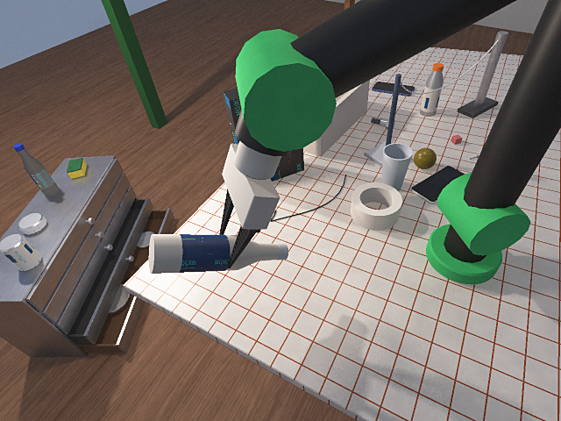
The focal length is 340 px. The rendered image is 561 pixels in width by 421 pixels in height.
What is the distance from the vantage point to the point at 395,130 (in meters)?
1.07

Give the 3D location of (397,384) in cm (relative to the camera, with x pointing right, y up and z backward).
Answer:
(18.9, -28.1, -55.2)

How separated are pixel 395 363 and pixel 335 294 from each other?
16.2cm

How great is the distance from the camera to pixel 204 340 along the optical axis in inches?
53.22

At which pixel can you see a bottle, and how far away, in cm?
(433, 97), 106.3 cm

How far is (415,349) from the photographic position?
1.930 feet

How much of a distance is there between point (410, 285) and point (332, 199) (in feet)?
0.95

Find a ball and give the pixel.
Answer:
[425,158]

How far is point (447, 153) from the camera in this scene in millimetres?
962

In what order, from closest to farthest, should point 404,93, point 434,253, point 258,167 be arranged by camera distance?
point 258,167
point 434,253
point 404,93

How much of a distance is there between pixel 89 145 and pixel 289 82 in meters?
2.59

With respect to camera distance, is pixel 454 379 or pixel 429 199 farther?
pixel 429 199

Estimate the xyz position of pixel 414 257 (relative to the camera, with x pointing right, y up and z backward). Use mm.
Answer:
(283, -99, -724)

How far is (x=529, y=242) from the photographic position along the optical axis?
0.72 m

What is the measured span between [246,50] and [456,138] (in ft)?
2.59

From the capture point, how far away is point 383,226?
0.78 meters

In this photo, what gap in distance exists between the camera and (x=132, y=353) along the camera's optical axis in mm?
1343

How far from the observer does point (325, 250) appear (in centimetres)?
75.9

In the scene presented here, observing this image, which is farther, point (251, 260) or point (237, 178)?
point (251, 260)
